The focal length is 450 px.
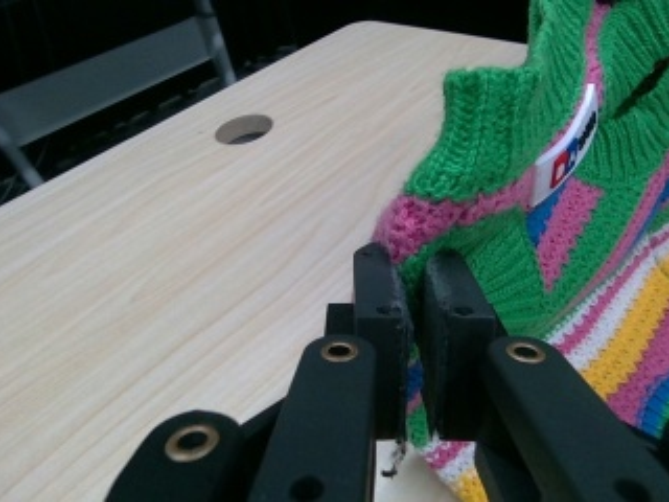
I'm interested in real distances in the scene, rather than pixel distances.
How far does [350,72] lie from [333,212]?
8.19 inches

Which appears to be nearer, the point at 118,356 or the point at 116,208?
the point at 118,356

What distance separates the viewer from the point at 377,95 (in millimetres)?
394

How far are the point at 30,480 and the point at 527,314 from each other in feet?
0.691

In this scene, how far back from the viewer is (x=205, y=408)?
20.6 cm

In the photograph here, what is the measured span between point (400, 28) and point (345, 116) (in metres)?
0.194

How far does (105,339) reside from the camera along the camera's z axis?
0.245m

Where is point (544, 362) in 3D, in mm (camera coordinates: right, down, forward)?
(31, 16, 64)

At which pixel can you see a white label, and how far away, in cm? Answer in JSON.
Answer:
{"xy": [565, 147], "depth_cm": 11.0}

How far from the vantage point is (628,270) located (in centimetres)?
18.4

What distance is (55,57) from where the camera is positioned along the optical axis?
138.8 centimetres

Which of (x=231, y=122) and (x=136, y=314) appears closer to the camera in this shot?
(x=136, y=314)

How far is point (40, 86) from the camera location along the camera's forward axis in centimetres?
134.9

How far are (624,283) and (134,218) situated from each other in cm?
29.4

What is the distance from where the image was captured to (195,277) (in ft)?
0.880

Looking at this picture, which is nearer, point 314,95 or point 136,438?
point 136,438

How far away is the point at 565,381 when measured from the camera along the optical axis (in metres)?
0.060

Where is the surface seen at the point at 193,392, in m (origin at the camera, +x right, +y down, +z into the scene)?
(-0.065, 0.065, 0.213)
